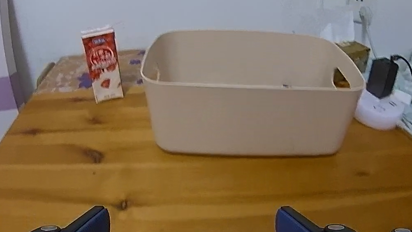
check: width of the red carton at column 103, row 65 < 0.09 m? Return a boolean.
True
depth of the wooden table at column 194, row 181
39.0 cm
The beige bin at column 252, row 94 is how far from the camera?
34.1 cm
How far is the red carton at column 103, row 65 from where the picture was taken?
51.2 cm
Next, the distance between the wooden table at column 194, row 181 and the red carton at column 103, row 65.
27.2 cm
